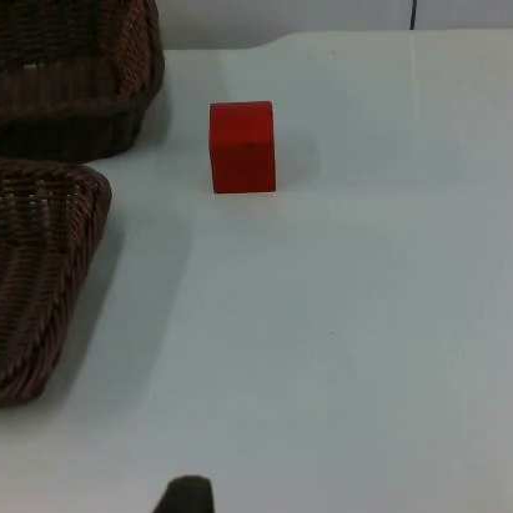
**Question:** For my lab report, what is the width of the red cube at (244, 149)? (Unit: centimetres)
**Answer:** About 4.8 cm.

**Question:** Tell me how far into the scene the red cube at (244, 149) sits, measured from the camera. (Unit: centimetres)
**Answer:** About 55.8 cm.

